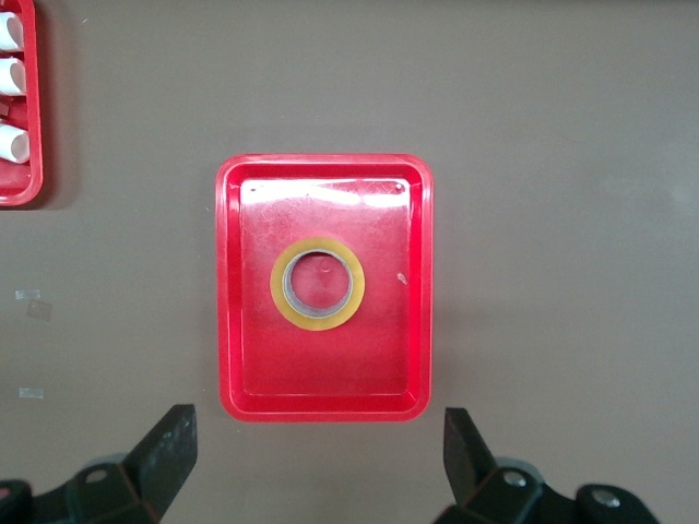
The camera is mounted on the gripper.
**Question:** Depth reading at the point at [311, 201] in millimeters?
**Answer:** 543

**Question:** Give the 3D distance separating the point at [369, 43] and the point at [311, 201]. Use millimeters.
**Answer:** 214

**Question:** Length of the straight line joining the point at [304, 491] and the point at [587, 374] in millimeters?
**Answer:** 412

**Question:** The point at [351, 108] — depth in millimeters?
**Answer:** 538

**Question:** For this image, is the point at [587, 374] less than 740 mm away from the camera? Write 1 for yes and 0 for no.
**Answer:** 1

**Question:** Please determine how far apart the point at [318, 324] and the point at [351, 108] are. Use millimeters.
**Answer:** 275

